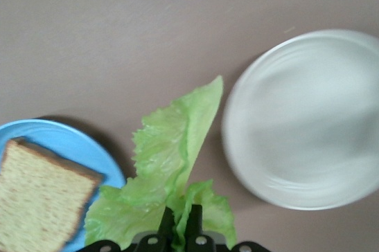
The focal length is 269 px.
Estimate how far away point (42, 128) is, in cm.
32.4
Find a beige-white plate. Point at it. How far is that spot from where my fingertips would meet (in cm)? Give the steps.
Where the fingertips would meet: pixel (184, 221), depth ≈ 16.4 cm
Beige-white plate: pixel (322, 119), depth ≈ 31.6 cm
Ahead = object depth - fingertip depth = 31.6 - 16.4 = 15.2 cm
Right of the fingertips ≈ 15.3 cm
Down from the fingertips ≈ -6.5 cm
Distance = √(ahead² + right² + down²) = √(15.2² + 15.3² + (-6.5)²) = 22.5 cm
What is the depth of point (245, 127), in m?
0.320
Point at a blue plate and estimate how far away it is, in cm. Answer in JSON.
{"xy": [61, 139], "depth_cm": 32.9}
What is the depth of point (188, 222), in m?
0.136
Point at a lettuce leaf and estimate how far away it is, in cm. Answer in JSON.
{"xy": [176, 158], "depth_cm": 15.7}
